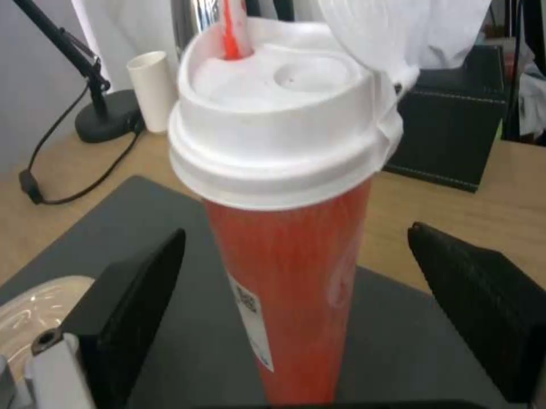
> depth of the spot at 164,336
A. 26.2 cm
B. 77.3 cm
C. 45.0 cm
A.
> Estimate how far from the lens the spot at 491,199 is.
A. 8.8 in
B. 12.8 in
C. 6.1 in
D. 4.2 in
B.
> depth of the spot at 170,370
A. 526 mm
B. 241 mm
B.
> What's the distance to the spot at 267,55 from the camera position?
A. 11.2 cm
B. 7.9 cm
A.
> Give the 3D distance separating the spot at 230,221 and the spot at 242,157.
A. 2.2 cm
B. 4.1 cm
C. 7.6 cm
A.
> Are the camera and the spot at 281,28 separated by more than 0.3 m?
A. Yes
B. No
B.
